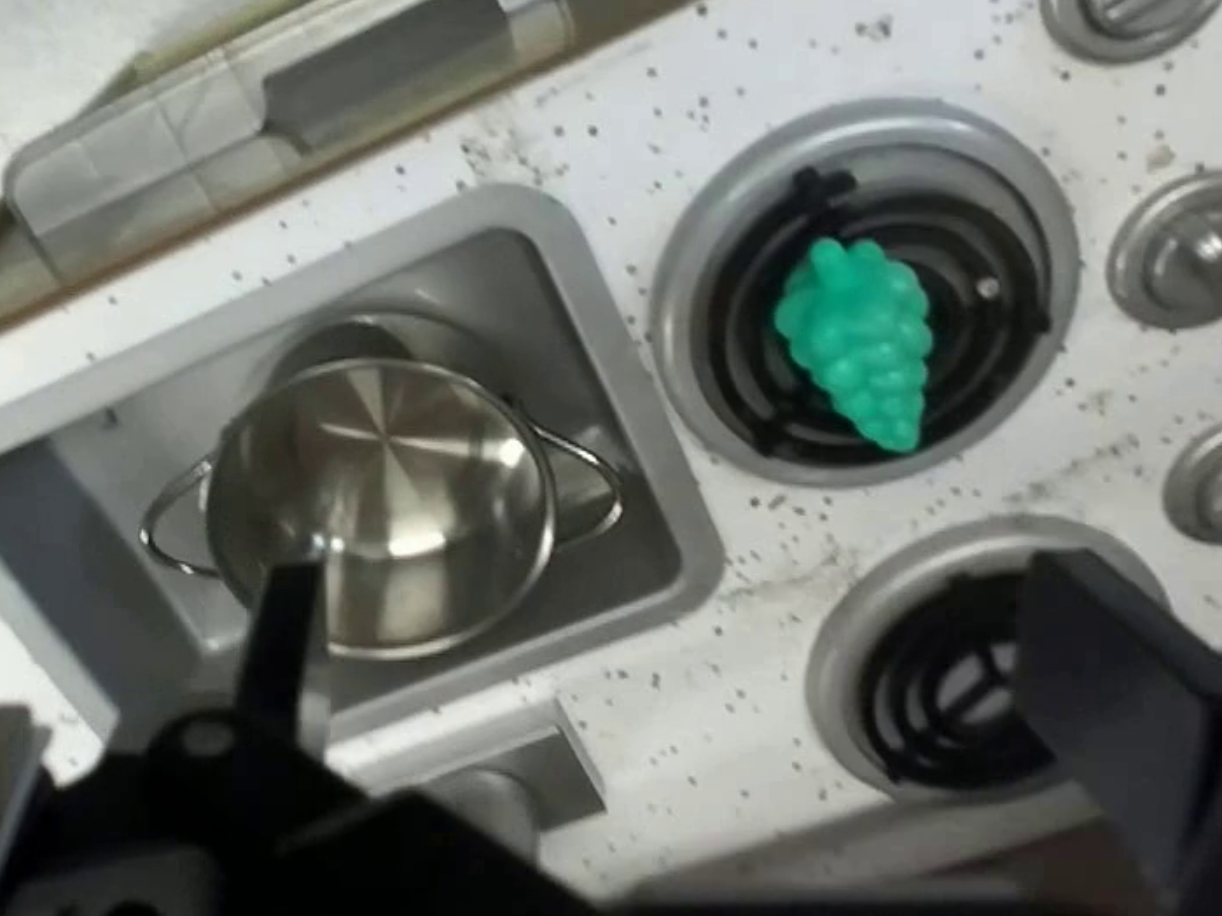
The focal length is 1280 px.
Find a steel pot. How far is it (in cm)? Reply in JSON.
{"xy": [387, 497], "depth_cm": 50.9}
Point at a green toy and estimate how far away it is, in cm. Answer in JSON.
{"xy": [864, 341], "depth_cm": 37.2}
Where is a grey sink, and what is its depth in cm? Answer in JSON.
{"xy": [691, 560], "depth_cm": 47.2}
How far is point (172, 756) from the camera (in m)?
0.110
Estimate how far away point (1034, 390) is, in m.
0.419
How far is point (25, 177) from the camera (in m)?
0.546
